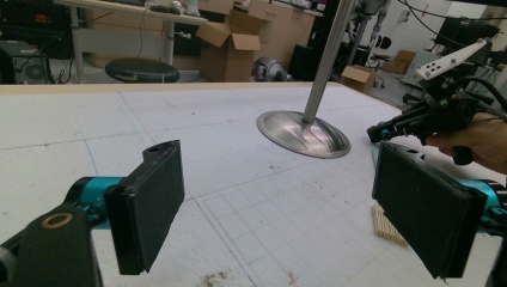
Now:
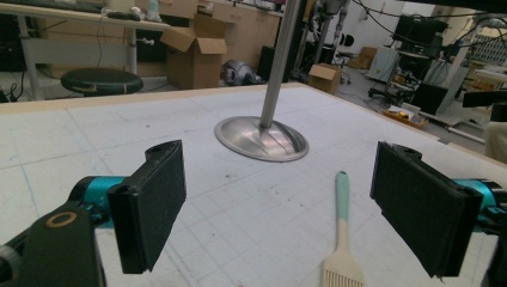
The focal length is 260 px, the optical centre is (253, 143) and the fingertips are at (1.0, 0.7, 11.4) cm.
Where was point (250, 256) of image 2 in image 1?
[298, 246]
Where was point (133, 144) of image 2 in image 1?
[180, 129]
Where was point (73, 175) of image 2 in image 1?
[129, 153]
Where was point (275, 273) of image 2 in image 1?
[324, 265]
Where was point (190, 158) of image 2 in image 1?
[236, 146]
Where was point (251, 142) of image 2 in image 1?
[293, 137]
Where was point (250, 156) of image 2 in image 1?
[293, 149]
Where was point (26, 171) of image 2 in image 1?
[89, 146]
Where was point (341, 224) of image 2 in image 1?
[388, 225]
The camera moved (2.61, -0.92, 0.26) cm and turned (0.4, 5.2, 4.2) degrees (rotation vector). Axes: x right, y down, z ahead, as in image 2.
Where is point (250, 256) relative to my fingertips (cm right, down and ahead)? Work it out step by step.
Same point in image 1: (298, 246)
Lens distortion: small
With the camera's turn undone = (298, 246) rotated by (-0.4, -5.2, -4.2) degrees = (281, 244)
Shift in x = 281 - 250 = 31 px
Pixels from centre = 281 - 253 = 28 px
Depth = (focal length * move right - pixels from centre * move ahead) / shift = (260 * 2.61 - 28 * 0.26) / 31 = (678.6 - 7.28) / 31 = 671.32 / 31 = 21.7 cm
Right of the camera = (x - centre x) * depth / focal length = (250 - 253) * 21.7 / 260 = -0.3 cm
Down from the camera = (y - centre y) * depth / focal length = (256 - 143) * 21.7 / 260 = 9.4 cm
From the fingertips = (right, down, depth) - fingertips = (-0.3, 9.4, 21.7) - (1.0, 0.7, 11.4) = (-1.3, 8.7, 10.3) cm
Between the fingers? no
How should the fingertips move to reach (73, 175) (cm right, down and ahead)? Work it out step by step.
Same point in image 1: (129, 153)
Lens distortion: small
With the camera's turn undone = (129, 153) rotated by (-0.4, -5.2, -4.2) degrees = (100, 166)
Shift in x = 100 - 73 = 27 px
Pixels from centre = 100 - 253 = -153 px
Depth = (focal length * move right - pixels from centre * move ahead) / shift = (260 * 2.61 - (-153) * 0.26) / 27 = (678.6 - (-39.78)) / 27 = 718.38 / 27 = 26.6 cm
Right of the camera ~ -18.6 cm
Down from the camera ~ 3.3 cm
From the fingertips = (right, down, depth) - fingertips = (-18.6, 3.3, 26.6) - (1.0, 0.7, 11.4) = (-19.6, 2.6, 15.2) cm
Between the fingers? no
